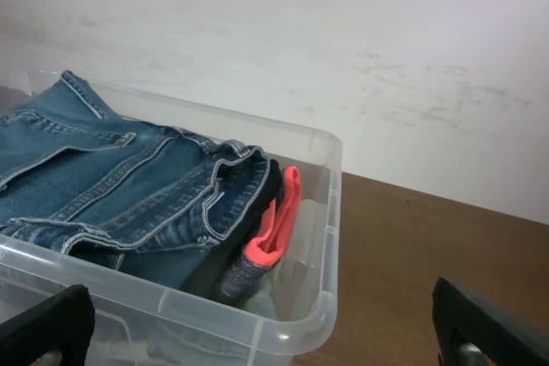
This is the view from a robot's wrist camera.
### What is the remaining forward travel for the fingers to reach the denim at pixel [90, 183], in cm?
about 15.8 centimeters

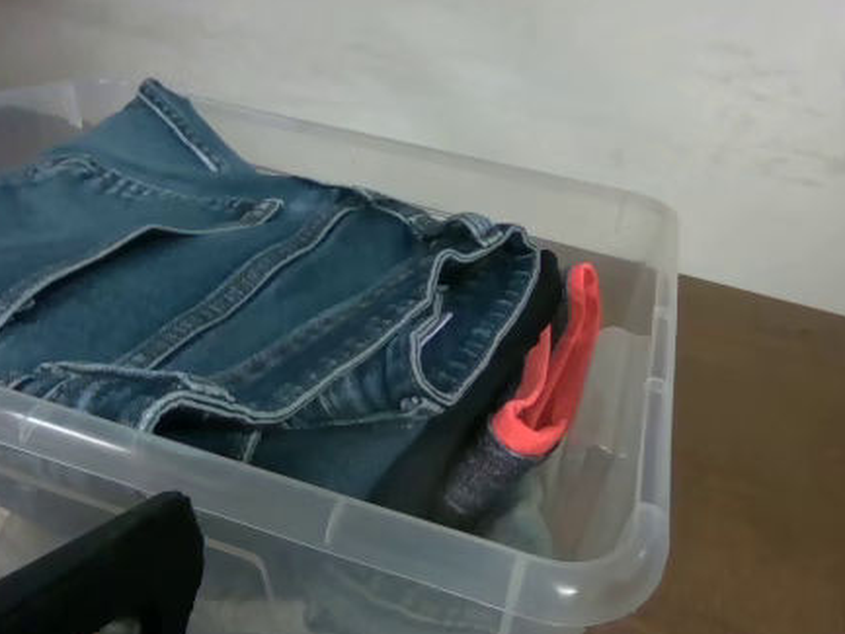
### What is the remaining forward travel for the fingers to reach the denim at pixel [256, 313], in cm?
about 15.7 centimeters

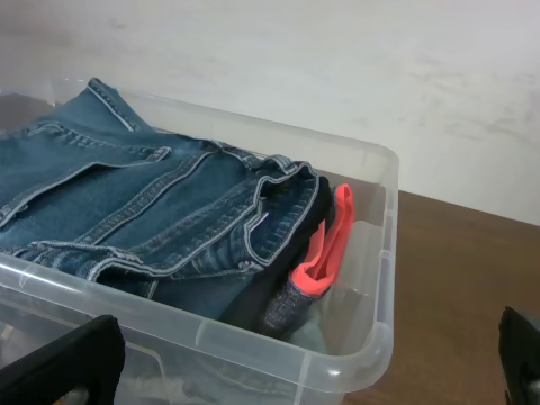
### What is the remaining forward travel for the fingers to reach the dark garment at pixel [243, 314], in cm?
about 10.2 centimeters

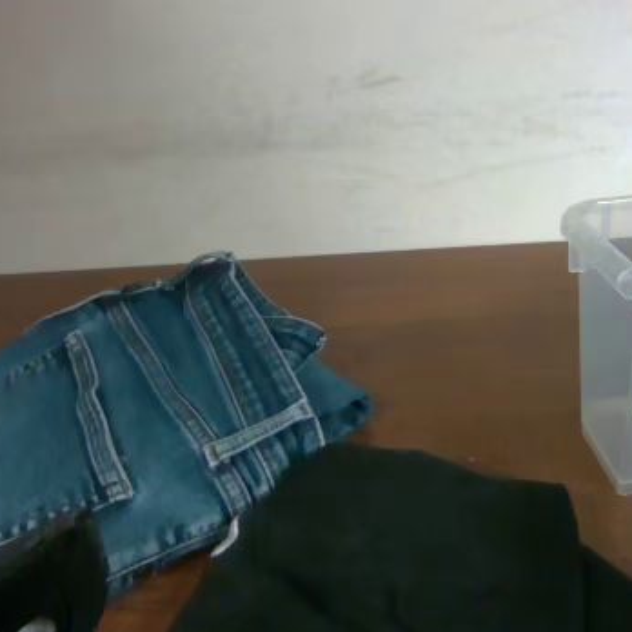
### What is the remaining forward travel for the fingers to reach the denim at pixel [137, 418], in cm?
about 20.5 centimeters

